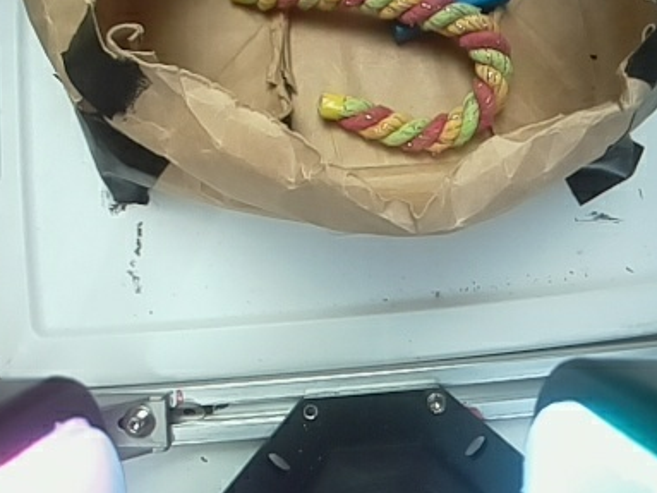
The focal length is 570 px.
<question>Can you estimate how far the white lid seen at (349, 282) is from the paper basin seen at (278, 160)?
A. 0.131 meters B. 0.208 meters C. 0.330 meters D. 0.523 meters</question>
<answer>A</answer>
<question>Range to the spot at pixel (381, 174)?
A. 0.136 meters B. 0.067 meters C. 0.033 meters D. 0.276 meters</question>
<answer>D</answer>
<question>Any idea how far the spot at pixel (203, 121) is from the spot at pixel (381, 174)?
A. 0.076 meters B. 0.132 meters</question>
<answer>B</answer>
